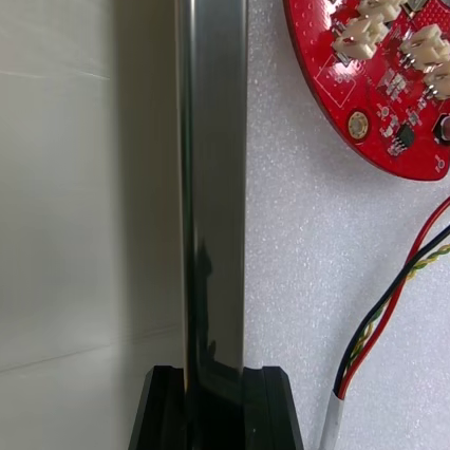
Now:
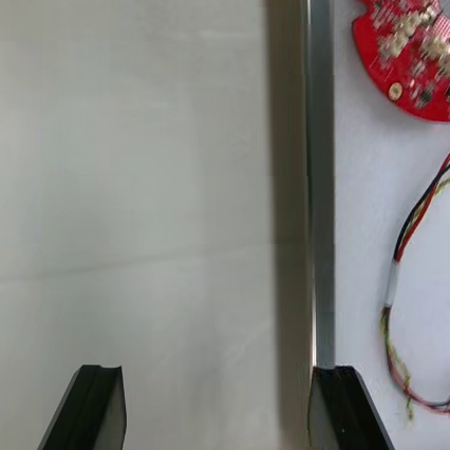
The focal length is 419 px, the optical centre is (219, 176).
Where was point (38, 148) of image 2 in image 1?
out of view
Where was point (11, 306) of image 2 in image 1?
out of view
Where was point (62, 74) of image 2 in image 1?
out of view
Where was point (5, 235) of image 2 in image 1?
out of view
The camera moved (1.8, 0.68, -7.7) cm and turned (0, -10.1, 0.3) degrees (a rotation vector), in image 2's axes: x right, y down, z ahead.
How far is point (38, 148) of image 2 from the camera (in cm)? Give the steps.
In image 1: out of view, so can't triangulate
Depth by eye ≈ 16.6 cm
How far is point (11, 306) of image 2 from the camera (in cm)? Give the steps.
In image 1: out of view, so can't triangulate
Depth by eye ≈ 17.9 cm
